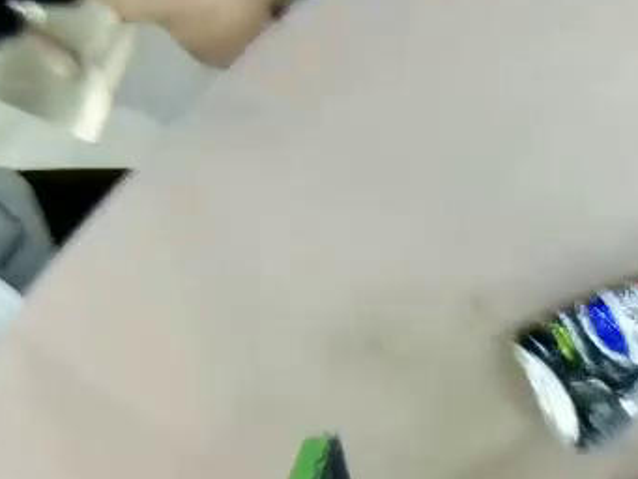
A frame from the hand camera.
Tell me the distance from the viewpoint to the spot at pixel (341,423).
A. 718mm B. 366mm
B
distance the spot at pixel (552,378) and the spot at pixel (257,425)
A. 72mm B. 174mm C. 112mm
B
For this photo, is the spot at pixel (79,92) or the spot at pixel (257,425) closer to the camera?
A. the spot at pixel (257,425) B. the spot at pixel (79,92)
A
which one closer to camera, the spot at pixel (552,378) or the spot at pixel (481,345)?
A. the spot at pixel (481,345) B. the spot at pixel (552,378)
B
I want the one farther from the camera, the spot at pixel (605,345) or the spot at pixel (530,242).
A. the spot at pixel (605,345) B. the spot at pixel (530,242)
B
